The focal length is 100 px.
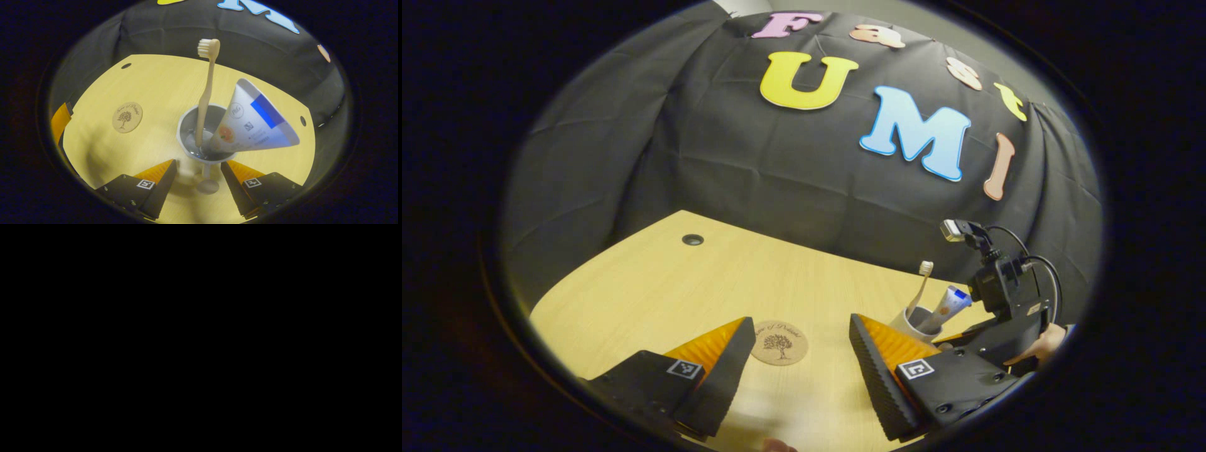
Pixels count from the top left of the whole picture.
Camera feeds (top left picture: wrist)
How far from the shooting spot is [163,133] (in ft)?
0.64

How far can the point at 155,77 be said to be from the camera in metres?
0.29

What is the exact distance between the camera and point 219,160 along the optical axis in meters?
0.09

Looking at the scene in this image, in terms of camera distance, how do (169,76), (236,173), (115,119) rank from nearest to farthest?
(236,173) → (115,119) → (169,76)

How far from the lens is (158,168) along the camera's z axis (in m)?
0.10

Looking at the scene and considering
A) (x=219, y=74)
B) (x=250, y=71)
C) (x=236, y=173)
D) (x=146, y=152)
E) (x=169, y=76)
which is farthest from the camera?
(x=250, y=71)

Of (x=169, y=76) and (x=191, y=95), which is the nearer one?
(x=191, y=95)

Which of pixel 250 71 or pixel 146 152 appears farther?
pixel 250 71

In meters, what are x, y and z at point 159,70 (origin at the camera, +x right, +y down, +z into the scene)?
(-0.146, -0.184, 0.312)

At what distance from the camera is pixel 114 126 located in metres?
0.18

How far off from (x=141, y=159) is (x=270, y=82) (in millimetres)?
588

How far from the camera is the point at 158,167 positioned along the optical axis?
0.11 m

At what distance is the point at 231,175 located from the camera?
9.3cm

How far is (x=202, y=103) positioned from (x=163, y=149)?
13.7cm

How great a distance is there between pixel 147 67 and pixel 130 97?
18.0 centimetres

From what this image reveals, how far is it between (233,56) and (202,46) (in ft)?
1.32

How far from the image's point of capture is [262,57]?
29.9cm

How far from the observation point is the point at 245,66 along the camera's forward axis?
1.245 ft

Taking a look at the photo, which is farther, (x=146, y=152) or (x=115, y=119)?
(x=115, y=119)

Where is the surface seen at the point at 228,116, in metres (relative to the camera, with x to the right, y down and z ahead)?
(0.020, 0.001, 0.067)

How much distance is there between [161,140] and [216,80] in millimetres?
257

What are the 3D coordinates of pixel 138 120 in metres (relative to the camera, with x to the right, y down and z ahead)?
(-0.143, 0.015, 0.201)

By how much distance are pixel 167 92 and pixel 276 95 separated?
0.40m
